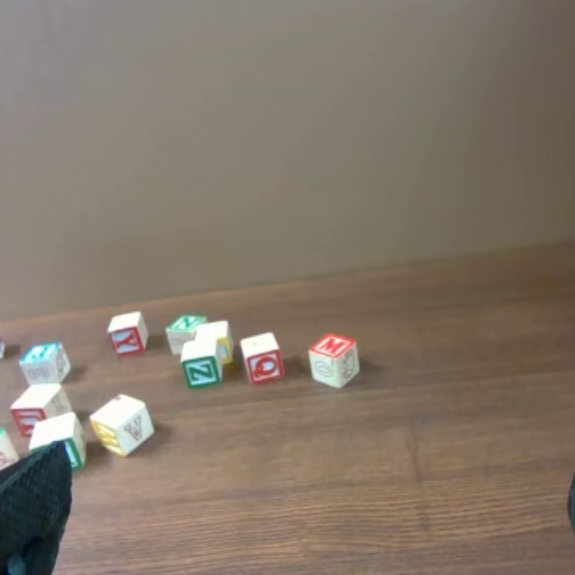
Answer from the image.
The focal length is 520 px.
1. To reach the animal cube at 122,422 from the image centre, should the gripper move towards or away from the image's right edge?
away from
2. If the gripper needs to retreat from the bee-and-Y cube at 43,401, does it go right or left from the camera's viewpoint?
right
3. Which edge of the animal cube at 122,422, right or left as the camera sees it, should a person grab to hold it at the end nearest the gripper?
right
